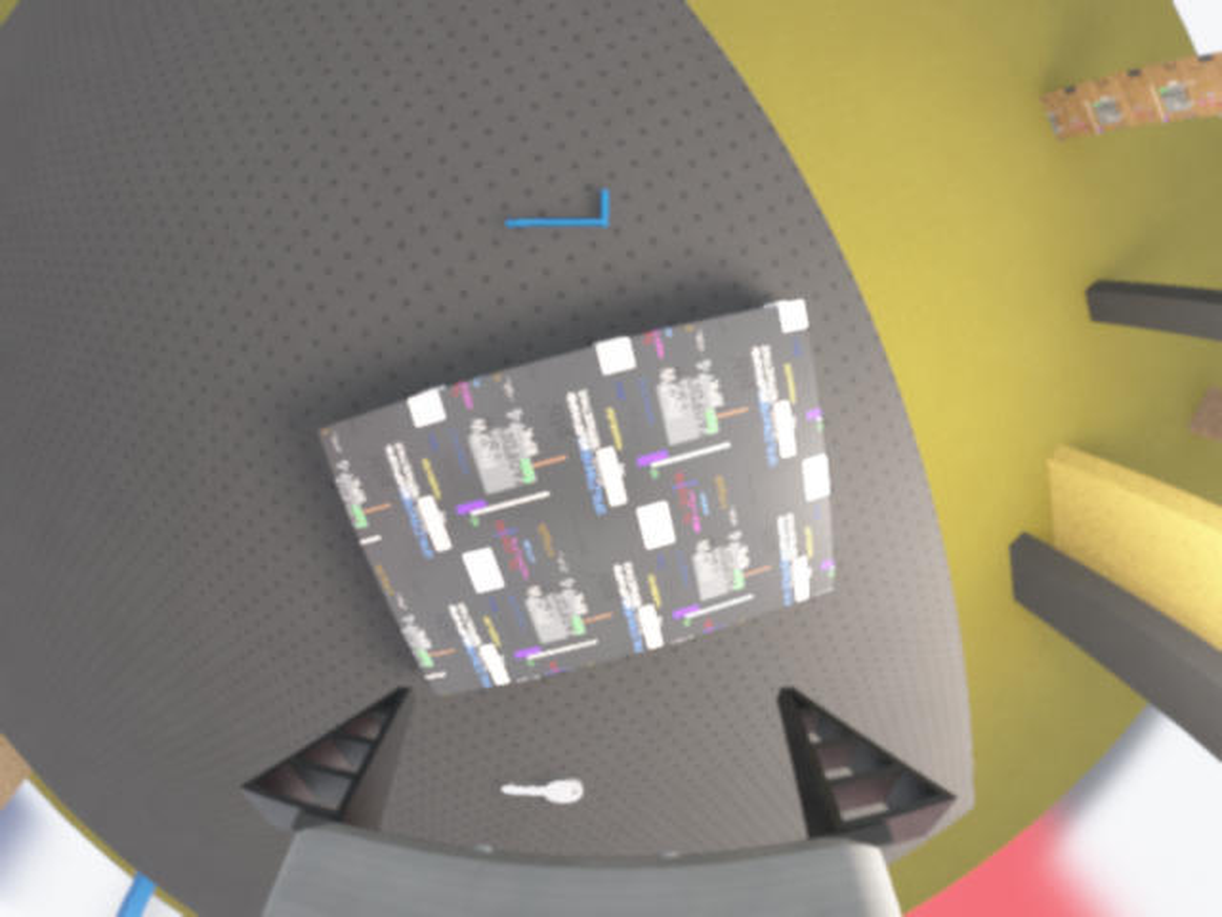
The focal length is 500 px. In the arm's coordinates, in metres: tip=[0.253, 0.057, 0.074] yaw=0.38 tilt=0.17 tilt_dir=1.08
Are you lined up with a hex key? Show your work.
Hex key: pixel (568, 220)
Where the gripper would land: (576, 572)
Error right in the image ≈ 0.003 m
Error up in the image ≈ 0.143 m
Image right, in the arm's axes = (cos(yaw), sin(yaw)) = (cos(0.38), sin(0.38)) = (0.929, 0.371)
Image up, in the arm's axes = (-sin(yaw), cos(yaw)) = (-0.371, 0.929)
Move = error right × image right + error up × image up = 0.003 × (0.929, 0.371) + 0.143 × (-0.371, 0.929) = (-0.050, 0.134) m
Target = tip + move = (0.253, 0.057) + (-0.050, 0.134) = (0.203, 0.191) m
Length of the move = √((-0.050)² + 0.134²) = 0.143 m
Lined up (within 0.02 m)? 0.143 ≥ 0.02, so no
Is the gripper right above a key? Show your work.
Key: pixel (550, 789)
Where the gripper would land: (576, 572)
Error right in the image ≈ -0.027 m
Error up in the image ≈ -0.165 m
Image right, in the arm's axes = (cos(yaw), sin(yaw)) = (cos(0.38), sin(0.38)) = (0.929, 0.371)
Image up, in the arm's axes = (-sin(yaw), cos(yaw)) = (-0.371, 0.929)
Move = error right × image right + error up × image up = -0.027 × (0.929, 0.371) + (-0.165) × (-0.371, 0.929) = (0.036, -0.163) m
Target = tip + move = (0.253, 0.057) + (0.036, -0.163) = (0.289, -0.106) m
Length of the move = √(0.036² + (-0.163)²) = 0.167 m
Lined up (within 0.02 m)? 0.167 ≥ 0.02, so no
